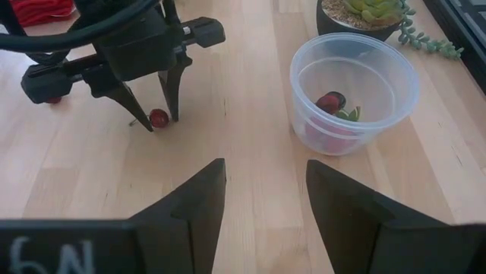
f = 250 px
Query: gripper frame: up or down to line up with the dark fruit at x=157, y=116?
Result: Move down.
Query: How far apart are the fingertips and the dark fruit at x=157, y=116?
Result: That's about 20.7 centimetres.
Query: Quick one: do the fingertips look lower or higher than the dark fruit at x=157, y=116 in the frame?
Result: In the frame, the fingertips appear lower than the dark fruit at x=157, y=116.
